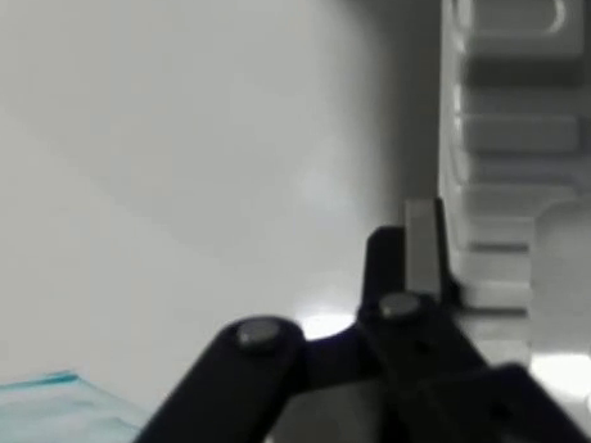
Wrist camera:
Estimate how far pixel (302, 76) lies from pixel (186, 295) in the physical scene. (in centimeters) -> 6.6 cm
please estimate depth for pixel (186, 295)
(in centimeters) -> 23.5 cm
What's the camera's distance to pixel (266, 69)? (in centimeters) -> 21.0 cm
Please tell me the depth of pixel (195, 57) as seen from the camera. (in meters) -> 0.209 m
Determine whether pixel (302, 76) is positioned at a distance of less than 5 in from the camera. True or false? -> false
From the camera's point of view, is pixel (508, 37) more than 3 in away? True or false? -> true
